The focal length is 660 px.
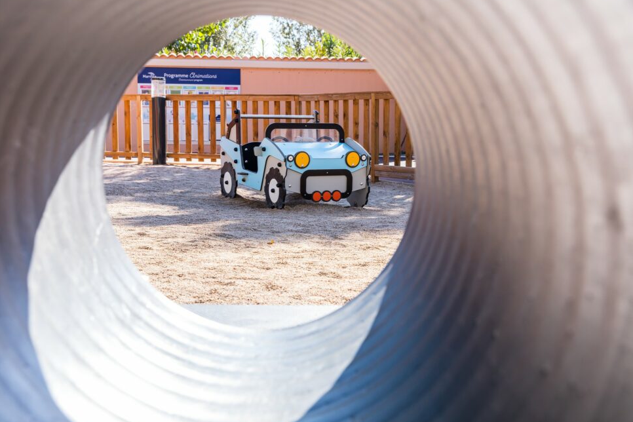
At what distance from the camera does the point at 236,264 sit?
214 inches

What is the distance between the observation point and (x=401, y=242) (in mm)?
2818

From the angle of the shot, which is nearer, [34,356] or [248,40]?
[34,356]

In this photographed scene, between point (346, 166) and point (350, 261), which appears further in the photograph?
point (346, 166)

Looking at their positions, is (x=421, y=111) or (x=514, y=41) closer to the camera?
(x=514, y=41)

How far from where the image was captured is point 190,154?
52.0 ft

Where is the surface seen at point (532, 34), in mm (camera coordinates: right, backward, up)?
(436, -1343, 357)

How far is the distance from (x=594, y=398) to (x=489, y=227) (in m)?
0.57

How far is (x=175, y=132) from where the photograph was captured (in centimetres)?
1618

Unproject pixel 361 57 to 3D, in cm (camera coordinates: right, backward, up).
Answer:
(172, -2543, 588)

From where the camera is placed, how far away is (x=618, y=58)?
3.87 ft

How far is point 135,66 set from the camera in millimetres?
2630

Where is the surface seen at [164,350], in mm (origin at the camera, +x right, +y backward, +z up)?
(-598, -2607, -552)

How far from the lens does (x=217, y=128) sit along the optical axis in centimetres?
2097

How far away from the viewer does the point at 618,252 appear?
1228 millimetres

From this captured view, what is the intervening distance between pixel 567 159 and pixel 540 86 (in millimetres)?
161

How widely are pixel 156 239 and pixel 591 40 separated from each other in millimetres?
5706

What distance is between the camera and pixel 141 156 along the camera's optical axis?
15870mm

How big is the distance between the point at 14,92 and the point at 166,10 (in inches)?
26.0

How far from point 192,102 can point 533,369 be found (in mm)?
21263

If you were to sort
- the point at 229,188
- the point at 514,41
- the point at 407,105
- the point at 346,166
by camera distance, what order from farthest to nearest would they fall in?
the point at 229,188 → the point at 346,166 → the point at 407,105 → the point at 514,41

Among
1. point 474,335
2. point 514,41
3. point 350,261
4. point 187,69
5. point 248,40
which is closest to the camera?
point 514,41

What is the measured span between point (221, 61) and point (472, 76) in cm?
1966
